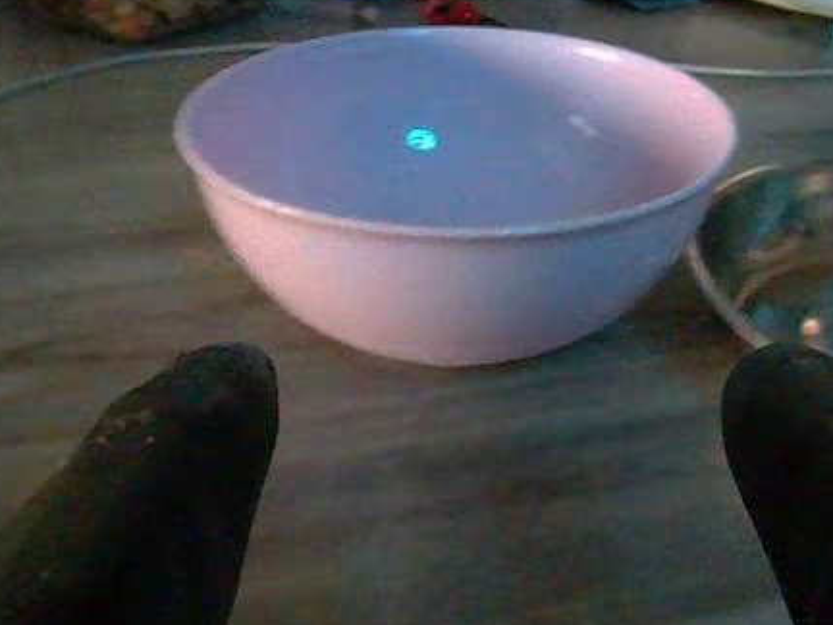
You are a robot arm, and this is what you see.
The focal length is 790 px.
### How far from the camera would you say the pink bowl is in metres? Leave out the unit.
0.249

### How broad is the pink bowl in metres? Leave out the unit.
0.113

